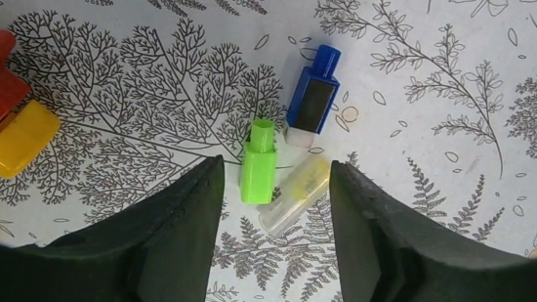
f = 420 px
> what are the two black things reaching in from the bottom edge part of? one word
gripper
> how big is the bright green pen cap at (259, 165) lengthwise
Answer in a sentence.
I'd say 3.7 cm.
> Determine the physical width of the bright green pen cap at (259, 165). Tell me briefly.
Maybe 1.3 cm.
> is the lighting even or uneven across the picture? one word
uneven
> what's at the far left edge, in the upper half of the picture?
a red and yellow object, partly cut off
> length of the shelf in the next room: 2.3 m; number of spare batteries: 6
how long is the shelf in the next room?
2.3 m
